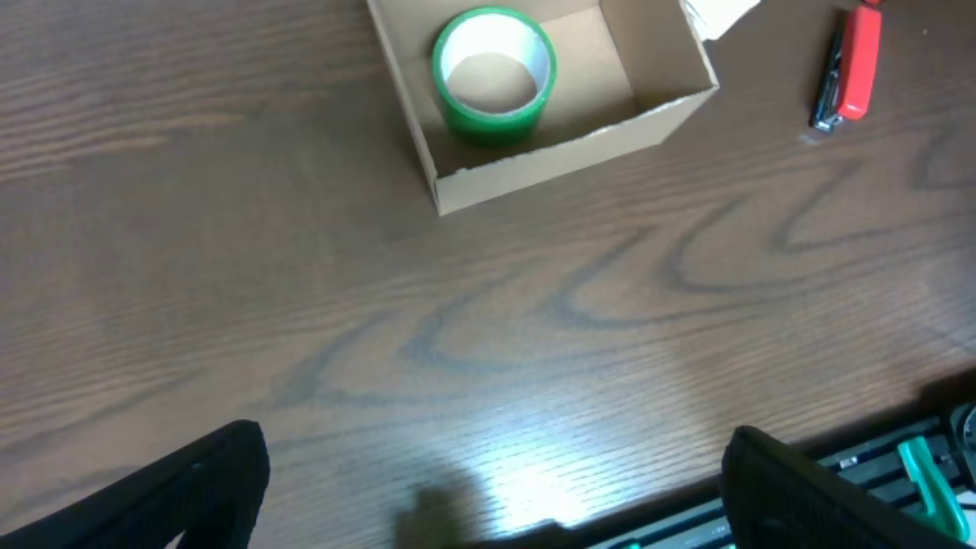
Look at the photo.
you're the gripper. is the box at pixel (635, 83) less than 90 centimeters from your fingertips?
Yes.
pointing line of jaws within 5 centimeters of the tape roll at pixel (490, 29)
No.
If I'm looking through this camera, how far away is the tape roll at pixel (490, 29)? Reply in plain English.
Depth: 37.9 centimeters.
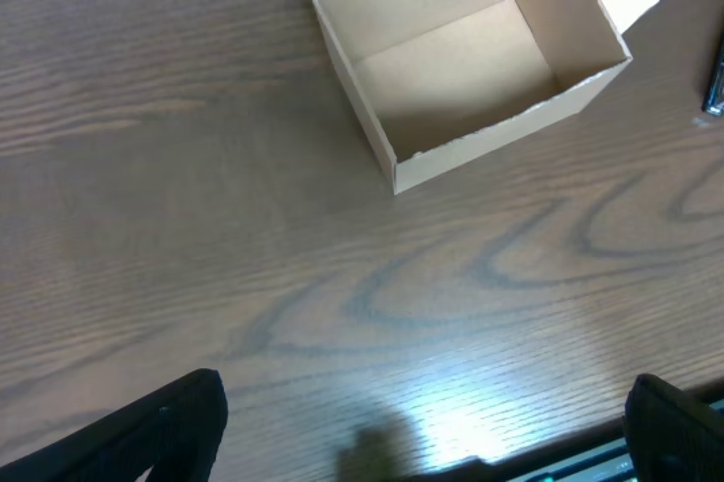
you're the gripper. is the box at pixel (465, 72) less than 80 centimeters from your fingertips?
Yes.
